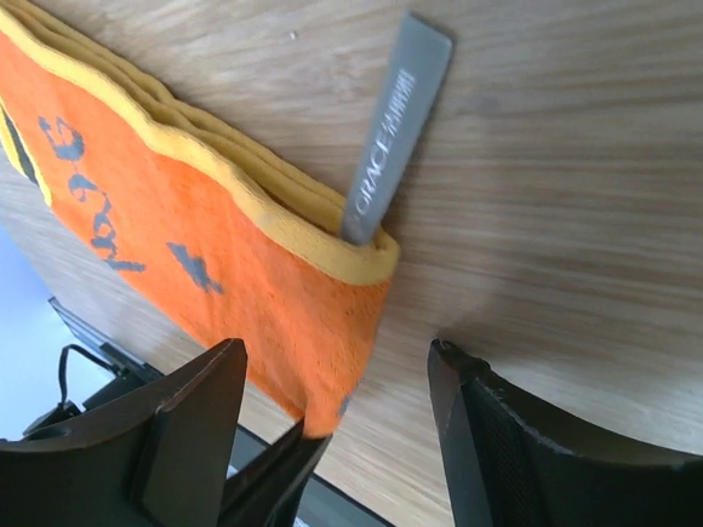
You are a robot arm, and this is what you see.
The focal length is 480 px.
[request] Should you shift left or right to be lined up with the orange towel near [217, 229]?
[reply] Left.
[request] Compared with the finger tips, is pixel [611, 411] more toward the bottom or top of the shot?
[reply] Bottom.
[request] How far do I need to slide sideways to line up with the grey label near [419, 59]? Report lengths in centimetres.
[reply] 1.8 cm right.
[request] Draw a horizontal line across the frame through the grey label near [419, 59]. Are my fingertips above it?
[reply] No.
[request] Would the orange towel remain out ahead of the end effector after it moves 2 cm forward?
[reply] Yes.
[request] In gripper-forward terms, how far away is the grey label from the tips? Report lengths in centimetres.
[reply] 1.4 cm.
